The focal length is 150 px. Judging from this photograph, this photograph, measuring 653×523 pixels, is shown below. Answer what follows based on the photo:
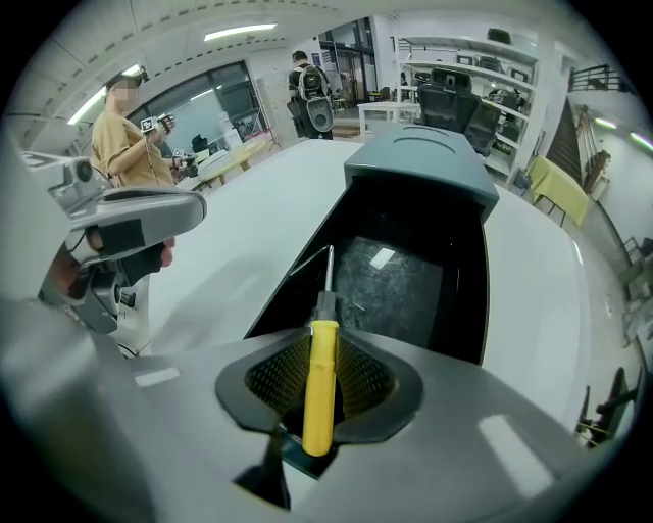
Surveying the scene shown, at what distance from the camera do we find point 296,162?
1.165 feet

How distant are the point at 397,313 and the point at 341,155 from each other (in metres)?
0.363

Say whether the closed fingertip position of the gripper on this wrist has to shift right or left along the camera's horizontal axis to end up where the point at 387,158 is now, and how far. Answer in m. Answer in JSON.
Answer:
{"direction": "right", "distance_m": 0.073}

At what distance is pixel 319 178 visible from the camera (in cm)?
28.6

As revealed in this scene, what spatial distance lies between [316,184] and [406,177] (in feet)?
0.610

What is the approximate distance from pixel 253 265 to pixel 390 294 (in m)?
0.165

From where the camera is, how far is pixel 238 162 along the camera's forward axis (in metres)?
0.802

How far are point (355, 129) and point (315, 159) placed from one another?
371.6 centimetres

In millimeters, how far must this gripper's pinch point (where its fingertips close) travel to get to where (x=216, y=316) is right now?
132

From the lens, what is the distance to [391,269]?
151mm

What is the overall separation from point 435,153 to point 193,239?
0.426 m

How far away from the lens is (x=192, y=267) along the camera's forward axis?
210 millimetres

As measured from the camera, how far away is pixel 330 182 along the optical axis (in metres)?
0.269

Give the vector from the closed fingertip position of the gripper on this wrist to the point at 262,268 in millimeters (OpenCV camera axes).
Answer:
(-71, -38, 76)

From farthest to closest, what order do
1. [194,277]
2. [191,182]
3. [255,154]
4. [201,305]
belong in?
1. [191,182]
2. [255,154]
3. [194,277]
4. [201,305]

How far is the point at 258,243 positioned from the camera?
0.689ft

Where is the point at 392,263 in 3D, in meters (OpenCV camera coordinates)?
(0.070, 0.007, 0.154)

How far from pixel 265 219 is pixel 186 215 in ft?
0.515

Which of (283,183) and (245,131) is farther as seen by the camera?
(245,131)

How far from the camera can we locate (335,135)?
9.488 feet

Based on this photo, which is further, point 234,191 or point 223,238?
point 234,191

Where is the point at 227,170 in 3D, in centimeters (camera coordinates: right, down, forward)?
(-62.5, -54.5, 80.2)

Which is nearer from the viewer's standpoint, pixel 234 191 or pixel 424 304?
pixel 424 304

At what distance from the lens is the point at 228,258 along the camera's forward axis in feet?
0.669

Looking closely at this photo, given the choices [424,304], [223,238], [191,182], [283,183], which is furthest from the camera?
[191,182]

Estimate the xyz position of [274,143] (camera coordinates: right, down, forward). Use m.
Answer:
(-1.258, -2.799, 3.221)
